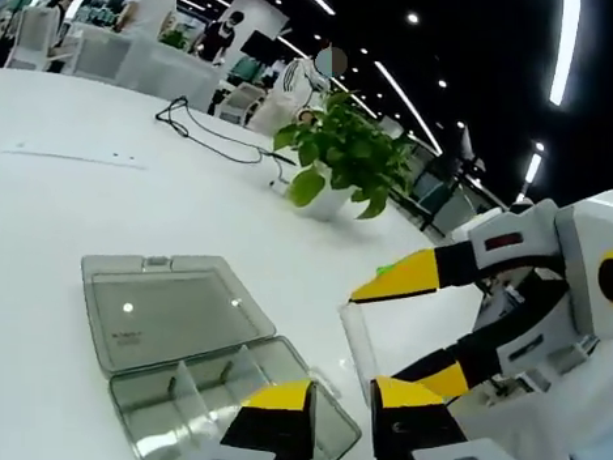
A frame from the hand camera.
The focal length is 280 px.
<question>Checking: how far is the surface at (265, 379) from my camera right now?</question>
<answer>Around 22.7 cm</answer>
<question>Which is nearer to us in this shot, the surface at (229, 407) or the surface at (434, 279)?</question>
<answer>The surface at (434, 279)</answer>
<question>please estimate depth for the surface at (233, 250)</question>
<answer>Around 38.2 cm</answer>
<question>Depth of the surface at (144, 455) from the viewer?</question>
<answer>Around 11.2 cm</answer>
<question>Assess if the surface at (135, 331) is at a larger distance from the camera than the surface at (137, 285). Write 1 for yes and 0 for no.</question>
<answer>0</answer>
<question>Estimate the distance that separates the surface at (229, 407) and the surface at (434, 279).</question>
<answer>Around 18.7 cm</answer>
